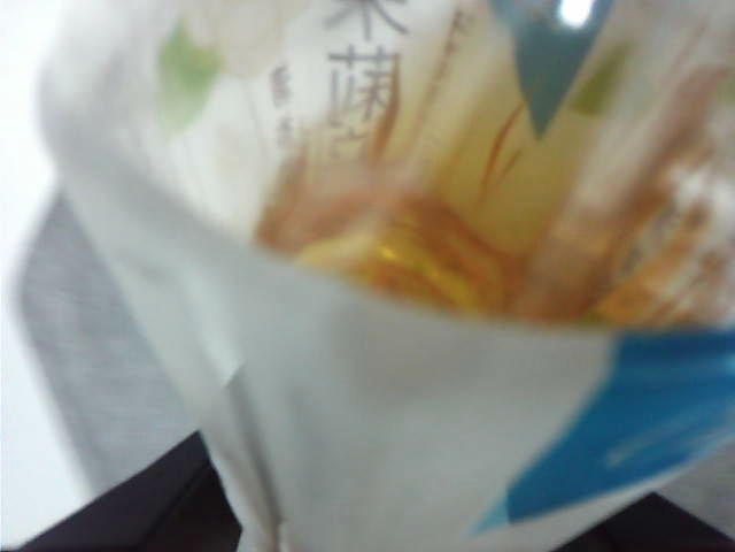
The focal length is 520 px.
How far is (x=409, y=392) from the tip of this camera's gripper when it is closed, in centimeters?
0.9

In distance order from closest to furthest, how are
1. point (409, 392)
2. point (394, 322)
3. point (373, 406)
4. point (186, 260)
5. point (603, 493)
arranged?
point (603, 493) < point (373, 406) < point (409, 392) < point (394, 322) < point (186, 260)

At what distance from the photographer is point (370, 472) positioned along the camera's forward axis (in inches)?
2.75

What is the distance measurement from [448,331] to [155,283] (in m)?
0.121

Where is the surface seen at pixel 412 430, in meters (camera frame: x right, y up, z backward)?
(0.006, -0.025, -0.084)

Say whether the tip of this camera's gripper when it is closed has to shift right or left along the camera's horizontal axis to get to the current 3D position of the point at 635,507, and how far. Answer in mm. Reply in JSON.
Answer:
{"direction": "right", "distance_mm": 36}

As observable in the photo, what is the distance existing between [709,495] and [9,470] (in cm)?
62.5

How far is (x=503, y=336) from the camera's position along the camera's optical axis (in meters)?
0.192

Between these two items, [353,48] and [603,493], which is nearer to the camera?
[603,493]

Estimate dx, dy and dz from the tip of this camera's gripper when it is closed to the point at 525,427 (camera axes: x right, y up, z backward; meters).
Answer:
(0.027, 0.002, 0.025)

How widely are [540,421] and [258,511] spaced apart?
0.085 m

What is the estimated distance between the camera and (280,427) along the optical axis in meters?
0.100

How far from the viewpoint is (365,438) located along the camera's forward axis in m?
0.077

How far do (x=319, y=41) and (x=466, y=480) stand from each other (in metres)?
0.199

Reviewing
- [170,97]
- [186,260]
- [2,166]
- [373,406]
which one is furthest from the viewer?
[2,166]

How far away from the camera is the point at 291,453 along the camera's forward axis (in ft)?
0.239

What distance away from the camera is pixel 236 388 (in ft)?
0.521

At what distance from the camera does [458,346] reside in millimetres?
174

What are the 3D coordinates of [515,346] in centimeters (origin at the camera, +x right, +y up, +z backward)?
(4.9, -2.5, -18.5)

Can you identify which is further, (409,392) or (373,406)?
(409,392)

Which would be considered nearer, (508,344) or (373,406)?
(373,406)

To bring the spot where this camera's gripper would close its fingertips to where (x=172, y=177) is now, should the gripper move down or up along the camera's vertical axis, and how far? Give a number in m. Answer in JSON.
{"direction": "up", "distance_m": 0.072}

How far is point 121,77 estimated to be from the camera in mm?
239

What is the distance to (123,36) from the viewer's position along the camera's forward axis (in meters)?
0.243

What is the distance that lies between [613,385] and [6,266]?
60.3 cm

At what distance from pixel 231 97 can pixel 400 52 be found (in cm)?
7.6

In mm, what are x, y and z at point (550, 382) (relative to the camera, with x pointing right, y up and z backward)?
(57, -34, -169)
